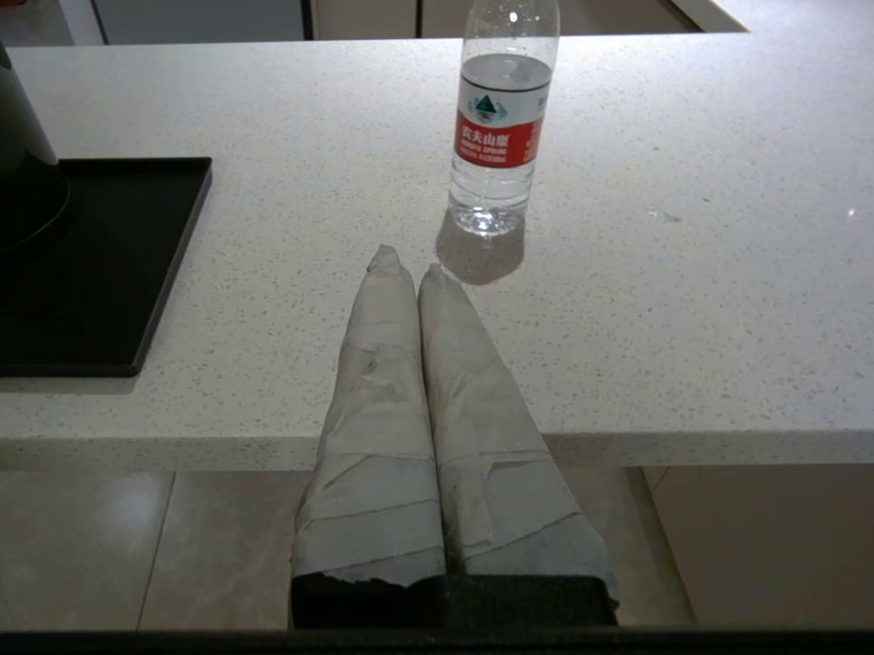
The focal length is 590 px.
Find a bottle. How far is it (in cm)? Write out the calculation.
Position in the image: (503, 118)
Edges: (456, 113), (542, 122)
Apparent size = √((542 − 456)² + (122 − 113)²) = 86 px
Physical size ≈ 5.8 cm
Depth = focal length × physical size ÷ apparent size = 590 × 5.8 ÷ 86 = 39.8 cm
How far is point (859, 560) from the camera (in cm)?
67.2
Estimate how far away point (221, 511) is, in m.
1.169
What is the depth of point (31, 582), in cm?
109.2
